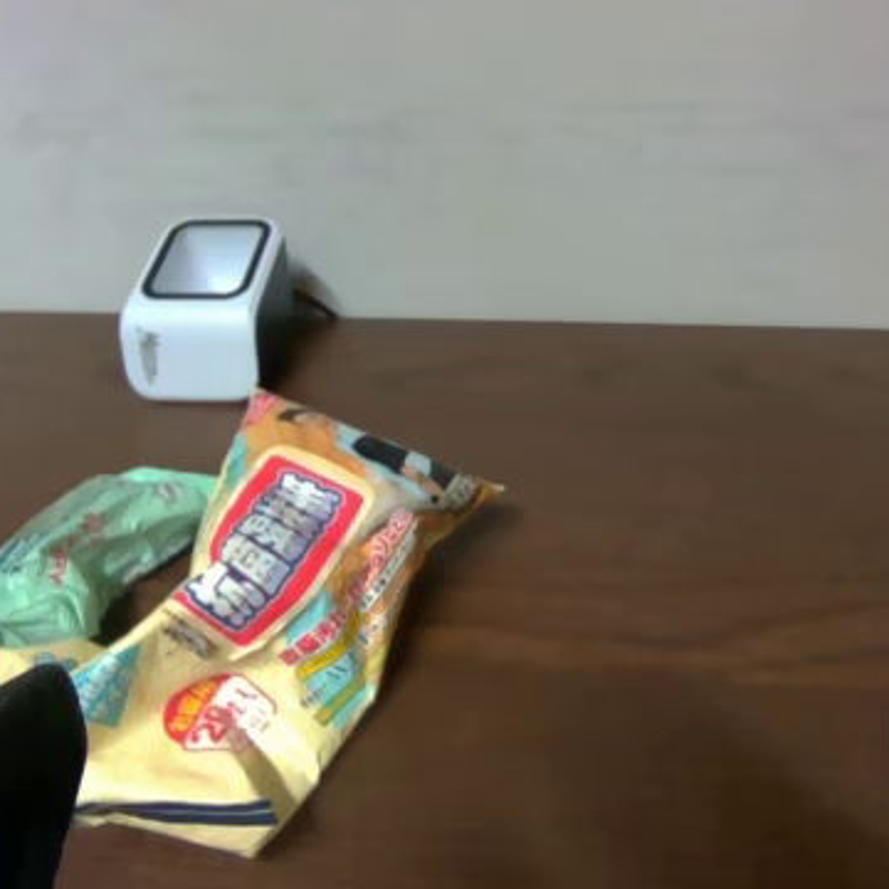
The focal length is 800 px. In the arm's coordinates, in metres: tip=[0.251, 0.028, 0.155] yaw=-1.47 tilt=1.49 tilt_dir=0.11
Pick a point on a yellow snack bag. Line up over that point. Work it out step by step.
Yellow snack bag: pixel (275, 606)
Going straight down, the gripper lands: below the image
Gap right in the image ~ -0.076 m
Gap up in the image ~ 0.147 m
Image right, in the arm's axes = (cos(yaw), sin(yaw)) = (cos(-1.47), sin(-1.47)) = (0.101, -0.995)
Image up, in the arm's axes = (-sin(yaw), cos(yaw)) = (0.995, 0.101)
Move = gap right * image right + gap up * image up = -0.076 * (0.101, -0.995) + 0.147 * (0.995, 0.101) = (0.139, 0.090) m
New position = tip + move = (0.251, 0.028) + (0.139, 0.090) = (0.390, 0.118) m
Distance to move = sqrt(0.139**2 + 0.090**2) = 0.166 m
Already lined up (within 0.02 m)? 0.166 >= 0.02, so no
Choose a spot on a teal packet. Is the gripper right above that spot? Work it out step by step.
Teal packet: pixel (53, 556)
Going straight down, the gripper lands: below the image
Gap right in the image ~ -0.174 m
Gap up in the image ~ 0.186 m
Image right, in the arm's axes = (cos(yaw), sin(yaw)) = (cos(-1.47), sin(-1.47)) = (0.101, -0.995)
Image up, in the arm's axes = (-sin(yaw), cos(yaw)) = (0.995, 0.101)
Move = gap right * image right + gap up * image up = -0.174 * (0.101, -0.995) + 0.186 * (0.995, 0.101) = (0.167, 0.192) m
New position = tip + move = (0.251, 0.028) + (0.167, 0.192) = (0.418, 0.220) m
Distance to move = sqrt(0.167**2 + 0.192**2) = 0.254 m
Lined up (within 0.02 m)? 0.254 >= 0.02, so no
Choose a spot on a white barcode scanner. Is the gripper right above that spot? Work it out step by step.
White barcode scanner: pixel (201, 302)
Going straight down, the gripper lands: below the image
Gap right in the image ~ -0.171 m
Gap up in the image ~ 0.389 m
Image right, in the arm's axes = (cos(yaw), sin(yaw)) = (cos(-1.47), sin(-1.47)) = (0.101, -0.995)
Image up, in the arm's axes = (-sin(yaw), cos(yaw)) = (0.995, 0.101)
Move = gap right * image right + gap up * image up = -0.171 * (0.101, -0.995) + 0.389 * (0.995, 0.101) = (0.370, 0.209) m
New position = tip + move = (0.251, 0.028) + (0.370, 0.209) = (0.621, 0.237) m
Distance to move = sqrt(0.370**2 + 0.209**2) = 0.425 m
Lined up (within 0.02 m)? 0.425 >= 0.02, so no
